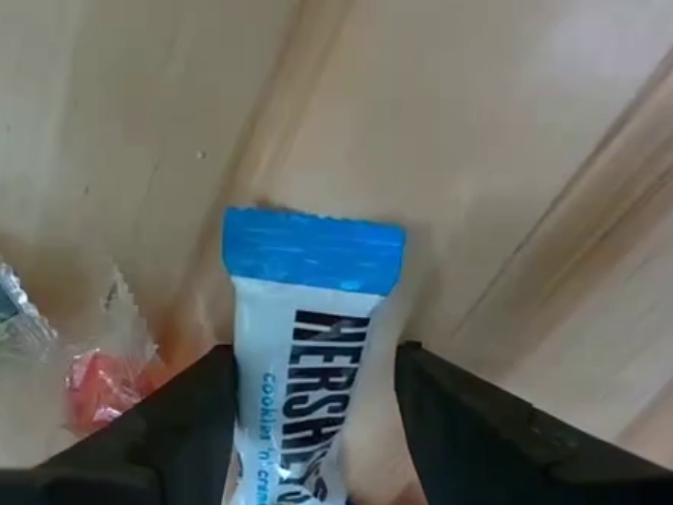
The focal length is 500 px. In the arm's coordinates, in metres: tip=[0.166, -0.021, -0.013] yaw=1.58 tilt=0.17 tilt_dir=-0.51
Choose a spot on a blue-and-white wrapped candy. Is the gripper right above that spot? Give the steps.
Blue-and-white wrapped candy: pixel (313, 366)
Spot straight below the gripper: (318, 365)
Offset right in the image ~ -0.001 m
Offset up in the image ~ 0.004 m
Image right, in the arm's axes = (cos(yaw), sin(yaw)) = (cos(1.58), sin(1.58)) = (-0.009, 1.000)
Image up, in the arm's axes = (-sin(yaw), cos(yaw)) = (-1.000, -0.009)
Move = offset right * image right + offset up * image up = -0.001 * (-0.009, 1.000) + 0.004 * (-1.000, -0.009) = (-0.004, -0.001) m
Target = tip + move = (0.166, -0.021) + (-0.004, -0.001) = (0.162, -0.022) m
Distance to move = sqrt((-0.004)**2 + (-0.001)**2) = 0.004 m
Lined up (within 0.02 m)? 0.004 < 0.02, so yes
